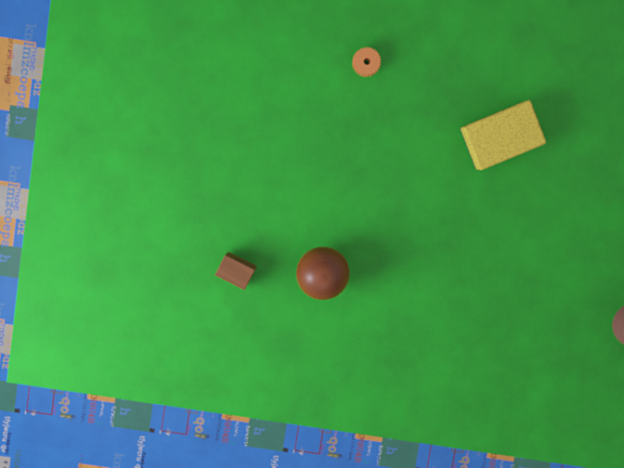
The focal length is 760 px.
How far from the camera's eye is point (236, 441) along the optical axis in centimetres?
181.6

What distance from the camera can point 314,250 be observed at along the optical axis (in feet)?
3.080

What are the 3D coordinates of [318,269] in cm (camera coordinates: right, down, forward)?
(0.7, 4.3, 91.9)

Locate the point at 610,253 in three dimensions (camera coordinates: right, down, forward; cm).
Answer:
(38.6, 2.6, 97.7)

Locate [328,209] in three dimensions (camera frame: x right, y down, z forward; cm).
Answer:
(2.1, -3.1, 97.6)

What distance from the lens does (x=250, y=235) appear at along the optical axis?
98.1 centimetres

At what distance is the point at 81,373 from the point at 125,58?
40.9 cm

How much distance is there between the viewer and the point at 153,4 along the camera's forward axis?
3.125ft

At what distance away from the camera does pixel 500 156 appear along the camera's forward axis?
3.070 ft

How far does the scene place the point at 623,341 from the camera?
960mm

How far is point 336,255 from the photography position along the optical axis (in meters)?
0.933

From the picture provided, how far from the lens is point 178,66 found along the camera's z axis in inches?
37.80

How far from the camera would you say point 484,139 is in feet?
3.064
